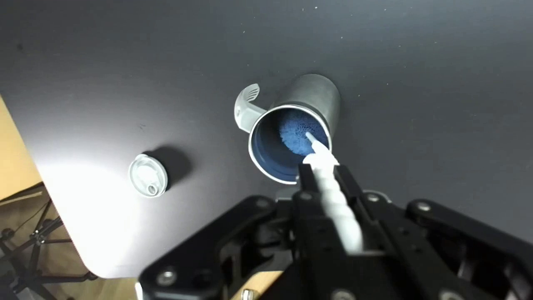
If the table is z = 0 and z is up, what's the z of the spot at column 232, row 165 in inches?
0.0 inches.

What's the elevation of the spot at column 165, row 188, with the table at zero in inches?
0.6 inches.

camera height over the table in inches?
20.6 inches.

